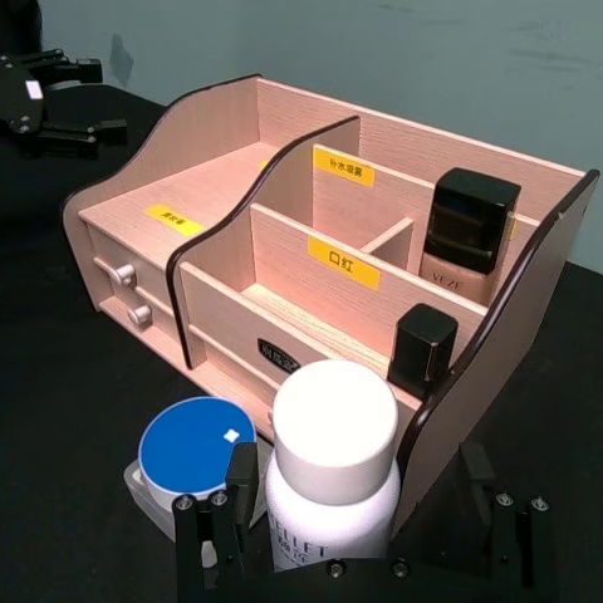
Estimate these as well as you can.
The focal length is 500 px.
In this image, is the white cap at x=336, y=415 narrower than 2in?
yes
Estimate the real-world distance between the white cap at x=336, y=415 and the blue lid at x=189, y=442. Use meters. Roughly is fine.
They're about 0.12m apart.
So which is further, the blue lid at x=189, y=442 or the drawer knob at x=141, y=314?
The drawer knob.
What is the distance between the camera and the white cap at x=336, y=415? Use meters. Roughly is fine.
Its depth is about 0.14m.
